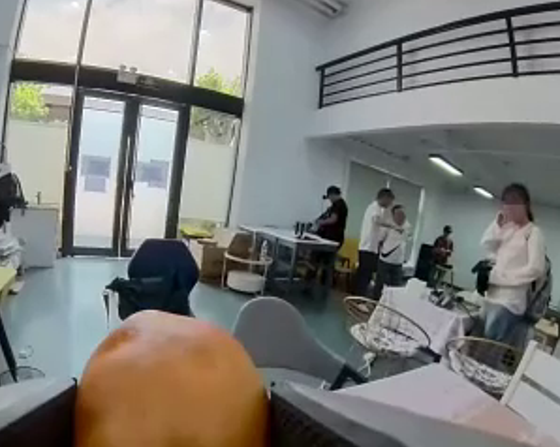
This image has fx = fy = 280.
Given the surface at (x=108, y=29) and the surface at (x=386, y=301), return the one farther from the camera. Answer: surface at (x=108, y=29)
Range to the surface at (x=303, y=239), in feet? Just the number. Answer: 12
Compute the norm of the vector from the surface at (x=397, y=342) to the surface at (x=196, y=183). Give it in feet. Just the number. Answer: 12
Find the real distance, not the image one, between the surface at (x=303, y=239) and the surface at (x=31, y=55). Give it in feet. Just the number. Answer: 14
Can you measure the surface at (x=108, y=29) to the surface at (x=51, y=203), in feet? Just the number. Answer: 9
